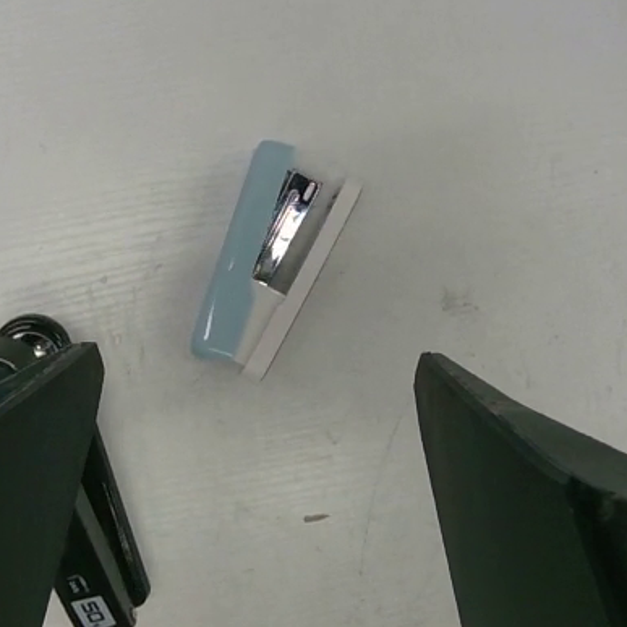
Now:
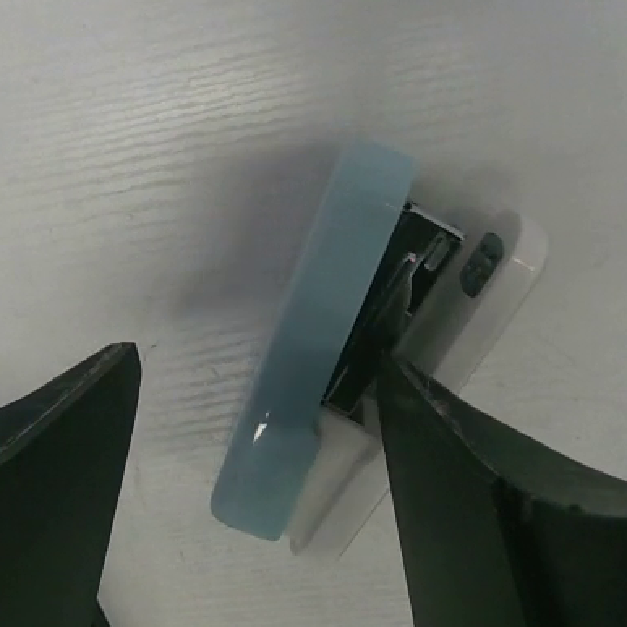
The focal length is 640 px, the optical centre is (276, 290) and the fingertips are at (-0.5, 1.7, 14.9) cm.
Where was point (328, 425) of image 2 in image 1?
[258, 286]
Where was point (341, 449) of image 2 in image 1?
[265, 301]
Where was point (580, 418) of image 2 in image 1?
[402, 308]
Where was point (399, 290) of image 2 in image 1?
[287, 213]
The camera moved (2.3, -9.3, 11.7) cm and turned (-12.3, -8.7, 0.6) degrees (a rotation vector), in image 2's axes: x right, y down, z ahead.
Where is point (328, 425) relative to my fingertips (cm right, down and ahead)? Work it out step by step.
Match in image 1: (258, 286)
Lens distortion: small
Corrected for the turn = (258, 286) rotated by (12.3, 8.7, -0.6) degrees = (356, 145)
Parallax in y = 145 - 425 = -280 px
Pixels from centre = 145 - 290 = -145 px
Depth = (focal length · move down - pixels from centre · move ahead) / parallax = (640 · (-9.3) - (-145) · 11.7) / (-280) = (-5952 - (-1696.5)) / (-280) = -4255.5 / (-280) = 15.2 cm
Right of the camera = (x - centre x) · depth / focal length = (328 - 276) · 15.2 / 640 = 1.2 cm
Down from the camera = (y - centre y) · depth / focal length = (425 - 290) · 15.2 / 640 = 3.2 cm
From the fingertips = (right, down, depth) - fingertips = (1.2, 3.2, 15.2) - (-0.5, 1.7, 14.9) = (1.7, 1.5, 0.3) cm
Would the fingertips close on that exact spot? maybe
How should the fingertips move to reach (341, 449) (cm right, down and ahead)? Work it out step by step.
Match in image 1: (265, 301)
Lens distortion: small
Corrected for the turn = (265, 301) rotated by (12.3, 8.7, -0.6) degrees = (363, 161)
Parallax in y = 161 - 449 = -288 px
Pixels from centre = 161 - 290 = -129 px
Depth = (focal length · move down - pixels from centre · move ahead) / parallax = (640 · (-9.3) - (-129) · 11.7) / (-288) = (-5952 - (-1509.3)) / (-288) = -4442.7 / (-288) = 15.4 cm
Right of the camera = (x - centre x) · depth / focal length = (341 - 276) · 15.4 / 640 = 1.6 cm
Down from the camera = (y - centre y) · depth / focal length = (449 - 290) · 15.4 / 640 = 3.8 cm
From the fingertips = (right, down, depth) - fingertips = (1.6, 3.8, 15.4) - (-0.5, 1.7, 14.9) = (2.1, 2.1, 0.5) cm
Would the fingertips close on that exact spot? maybe
